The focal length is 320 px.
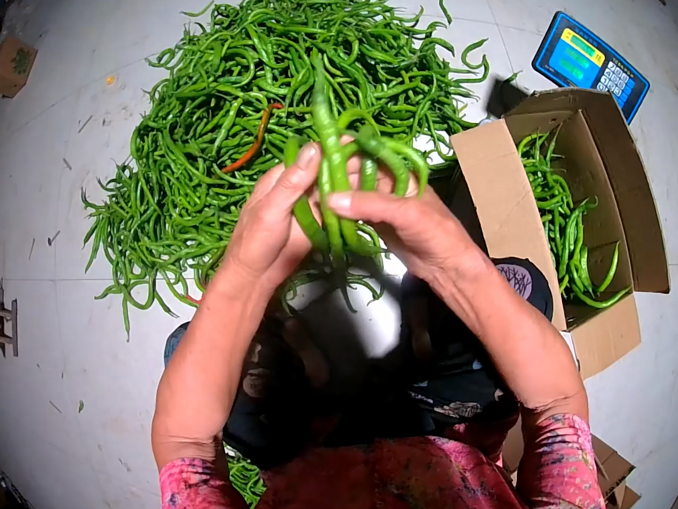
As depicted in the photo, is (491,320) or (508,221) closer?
(491,320)

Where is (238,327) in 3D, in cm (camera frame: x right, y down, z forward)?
(-9.1, 6.5, 27.2)

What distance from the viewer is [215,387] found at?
0.891ft

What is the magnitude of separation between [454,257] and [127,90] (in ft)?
3.91

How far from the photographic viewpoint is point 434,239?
0.23 m

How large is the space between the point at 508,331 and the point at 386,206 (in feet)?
0.52

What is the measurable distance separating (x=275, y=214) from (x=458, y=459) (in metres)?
0.32

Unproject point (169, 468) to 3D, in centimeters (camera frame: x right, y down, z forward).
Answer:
(-17.2, 21.4, 23.4)

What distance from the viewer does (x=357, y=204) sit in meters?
0.23

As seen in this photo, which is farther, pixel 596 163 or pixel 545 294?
pixel 596 163

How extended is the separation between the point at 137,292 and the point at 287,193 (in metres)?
0.76

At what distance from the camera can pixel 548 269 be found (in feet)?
1.34

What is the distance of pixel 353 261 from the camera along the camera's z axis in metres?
0.74

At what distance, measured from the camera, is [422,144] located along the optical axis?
0.76 meters

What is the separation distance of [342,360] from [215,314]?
19.78 inches

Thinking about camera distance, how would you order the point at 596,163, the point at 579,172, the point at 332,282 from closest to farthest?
1. the point at 596,163
2. the point at 579,172
3. the point at 332,282

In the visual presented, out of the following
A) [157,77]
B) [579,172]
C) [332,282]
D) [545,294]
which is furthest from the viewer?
[157,77]

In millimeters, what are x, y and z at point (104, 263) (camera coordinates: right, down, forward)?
(-711, 22, 776)

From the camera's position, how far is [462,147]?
0.45 metres

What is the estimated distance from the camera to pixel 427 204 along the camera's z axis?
232 millimetres

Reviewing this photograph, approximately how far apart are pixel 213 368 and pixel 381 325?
0.52 metres

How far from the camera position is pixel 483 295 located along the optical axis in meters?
0.25

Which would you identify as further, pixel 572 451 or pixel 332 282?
pixel 332 282
